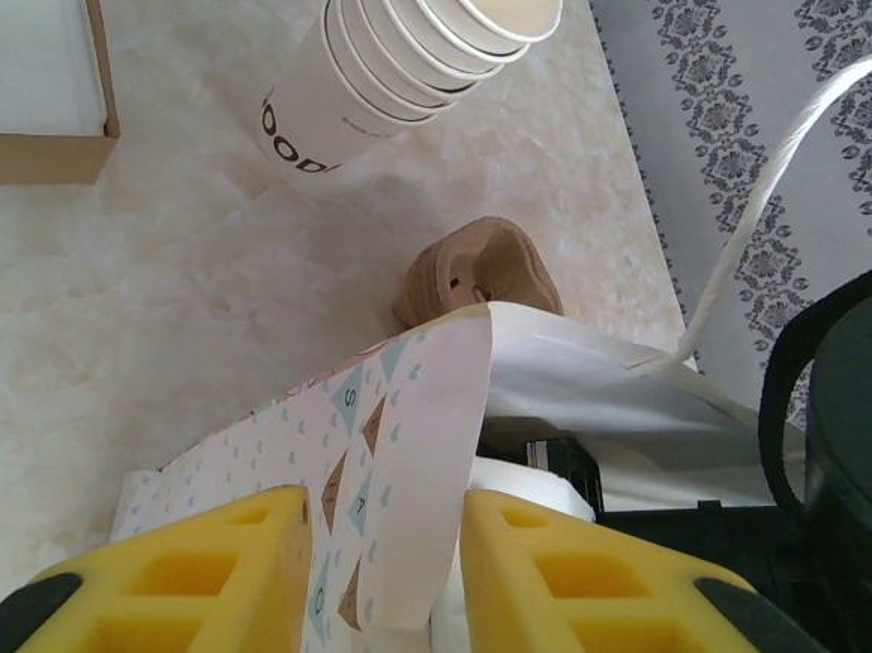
What's the left-right separation from the fingertips to the box near x=9, y=80 in centimeters? Answer: left: 17.0 cm
9.1 cm forward along the gripper axis — would that still leave it short of the box near x=9, y=80? True or false? Answer: true
